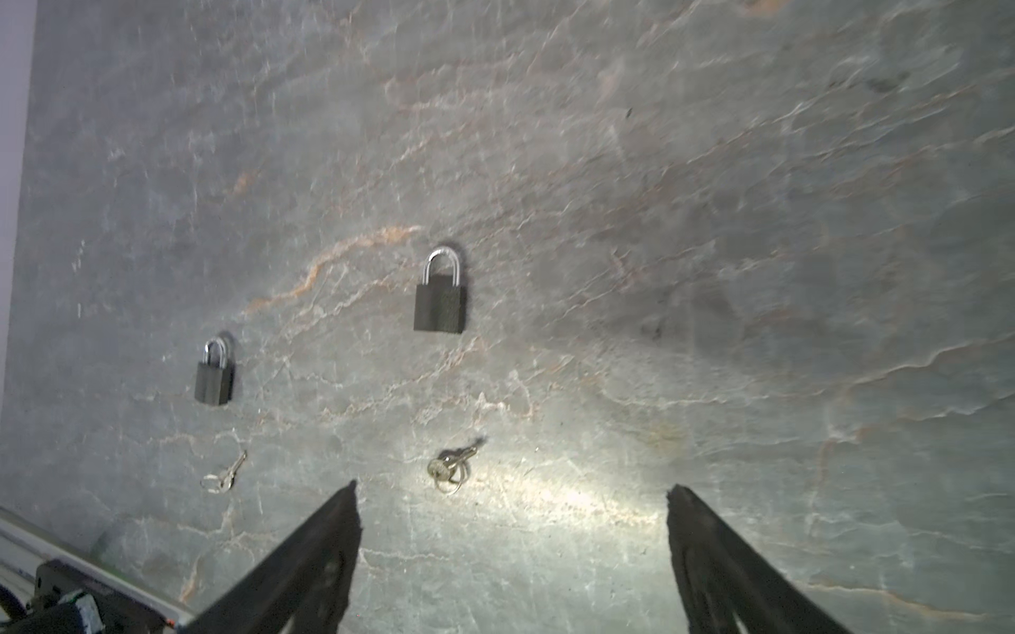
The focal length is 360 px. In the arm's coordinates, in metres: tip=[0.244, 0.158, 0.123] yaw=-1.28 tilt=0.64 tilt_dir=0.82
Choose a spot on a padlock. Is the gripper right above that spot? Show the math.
Padlock: pixel (442, 291)
Going straight down, the gripper lands at: (580, 416)
Error right in the picture ≈ -0.081 m
Error up in the picture ≈ 0.068 m
Picture right, in the arm's axes = (cos(yaw), sin(yaw)) = (cos(-1.28), sin(-1.28)) = (0.287, -0.958)
Picture up, in the arm's axes = (-sin(yaw), cos(yaw)) = (0.958, 0.287)
Move = error right × picture right + error up × picture up = -0.081 × (0.287, -0.958) + 0.068 × (0.958, 0.287) = (0.042, 0.097) m
Target = tip + move = (0.244, 0.158) + (0.042, 0.097) = (0.286, 0.255) m
Length of the move = √(0.042² + 0.097²) = 0.106 m
Lined up (within 0.02 m)? 0.106 ≥ 0.02, so no
